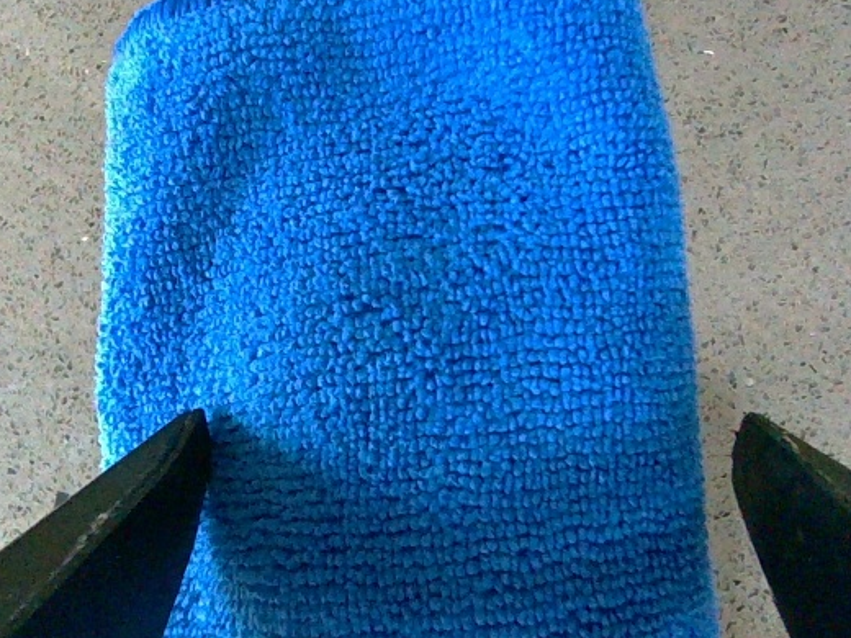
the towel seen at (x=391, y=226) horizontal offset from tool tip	1.1 centimeters left
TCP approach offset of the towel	1.0 centimeters
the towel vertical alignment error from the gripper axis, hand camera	3.1 centimeters up
